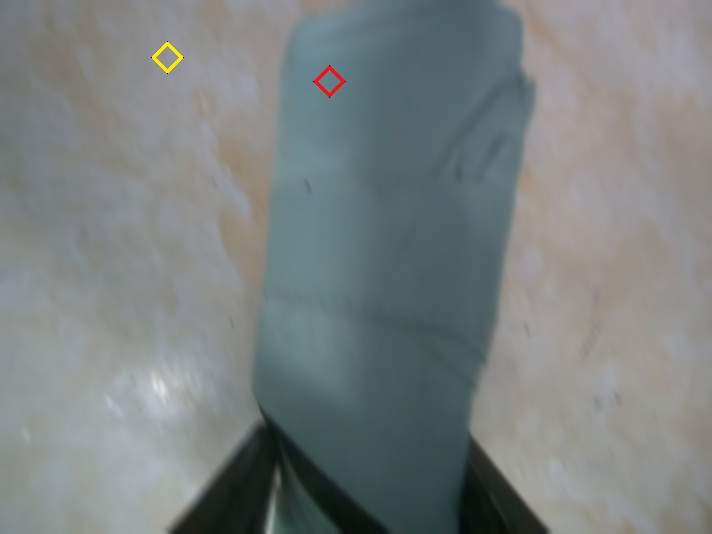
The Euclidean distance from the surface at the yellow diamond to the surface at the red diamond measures 54 millimetres.
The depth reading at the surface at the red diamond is 102 millimetres.
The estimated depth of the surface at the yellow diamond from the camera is 102 millimetres.
